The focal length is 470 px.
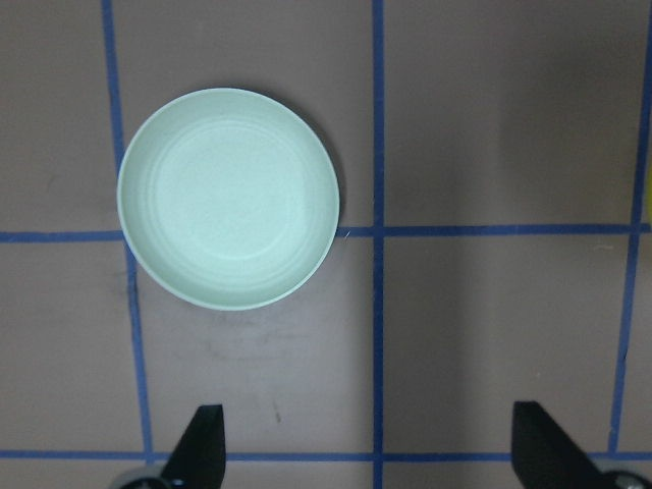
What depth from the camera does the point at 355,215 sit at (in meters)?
0.450

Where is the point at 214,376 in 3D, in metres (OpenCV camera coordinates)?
(-0.119, 0.136, 0.483)

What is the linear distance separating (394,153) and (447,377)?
0.231 m

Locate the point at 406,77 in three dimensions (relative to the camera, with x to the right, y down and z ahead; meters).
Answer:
(0.069, -0.151, 0.428)

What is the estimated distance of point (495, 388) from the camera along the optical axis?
0.479 m

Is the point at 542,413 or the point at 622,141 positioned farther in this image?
the point at 622,141

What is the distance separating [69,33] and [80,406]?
370mm

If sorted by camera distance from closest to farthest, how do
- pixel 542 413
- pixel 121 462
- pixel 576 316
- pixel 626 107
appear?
pixel 542 413 < pixel 626 107 < pixel 576 316 < pixel 121 462

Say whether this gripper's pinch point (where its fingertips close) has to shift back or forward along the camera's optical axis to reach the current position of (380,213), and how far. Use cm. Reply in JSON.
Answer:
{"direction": "forward", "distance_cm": 28.9}

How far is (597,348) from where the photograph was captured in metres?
0.468

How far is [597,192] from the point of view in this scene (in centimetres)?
44.1

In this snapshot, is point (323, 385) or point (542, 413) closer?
point (542, 413)

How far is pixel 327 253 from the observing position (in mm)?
458

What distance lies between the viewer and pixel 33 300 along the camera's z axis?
1.552ft

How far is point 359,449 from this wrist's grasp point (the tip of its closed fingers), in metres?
0.370

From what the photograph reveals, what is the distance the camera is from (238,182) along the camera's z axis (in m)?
0.444

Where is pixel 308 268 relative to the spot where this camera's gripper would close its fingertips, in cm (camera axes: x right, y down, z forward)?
(-3.3, -3.5, 27.7)

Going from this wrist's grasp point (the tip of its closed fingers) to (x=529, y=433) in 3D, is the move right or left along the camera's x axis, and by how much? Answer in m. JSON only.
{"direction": "right", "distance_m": 0.045}

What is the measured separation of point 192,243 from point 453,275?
25.5 centimetres

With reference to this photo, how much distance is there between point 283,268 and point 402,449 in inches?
9.08

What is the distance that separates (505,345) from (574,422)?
11.2 centimetres

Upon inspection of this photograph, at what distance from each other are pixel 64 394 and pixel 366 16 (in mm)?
481

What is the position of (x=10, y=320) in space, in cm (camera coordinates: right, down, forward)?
(-32.5, 7.8, 47.7)

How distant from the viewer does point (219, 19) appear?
0.423 m

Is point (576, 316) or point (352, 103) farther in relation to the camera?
point (576, 316)

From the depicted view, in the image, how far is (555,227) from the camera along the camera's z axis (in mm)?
448

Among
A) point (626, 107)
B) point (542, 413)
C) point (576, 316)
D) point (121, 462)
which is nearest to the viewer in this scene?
point (542, 413)
